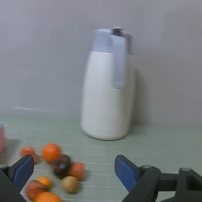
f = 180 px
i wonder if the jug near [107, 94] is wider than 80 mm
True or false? true
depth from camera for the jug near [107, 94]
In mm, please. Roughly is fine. 396 mm
